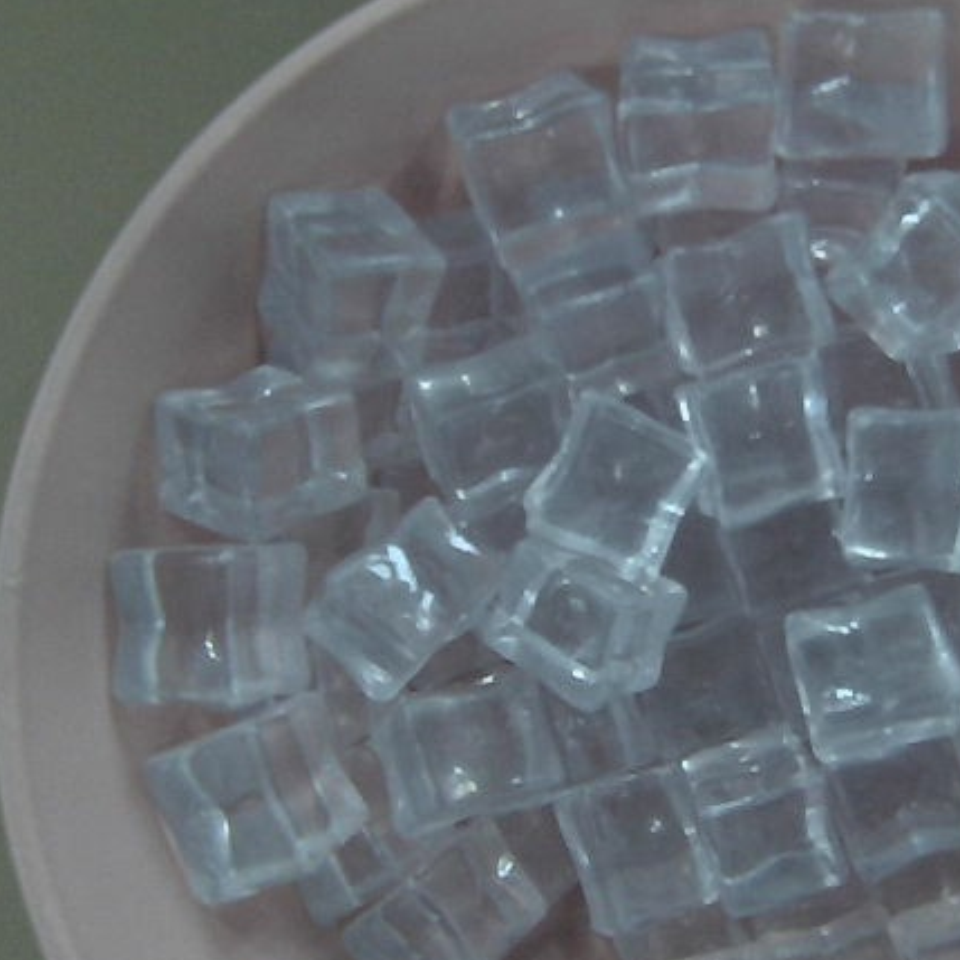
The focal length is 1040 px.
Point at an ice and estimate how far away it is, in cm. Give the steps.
Location: (260, 453)
Endpoints: (162, 470), (358, 438)
Apparent size = √((358 - 162)² + (470 - 438)²) = 199 px
Real size ≈ 2.9 cm
Depth = focal length × real size / apparent size = 1040 × 2.9 / 199 = 15.2 cm
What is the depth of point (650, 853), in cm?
17.5
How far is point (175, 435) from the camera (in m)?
0.155
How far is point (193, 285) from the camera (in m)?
0.151
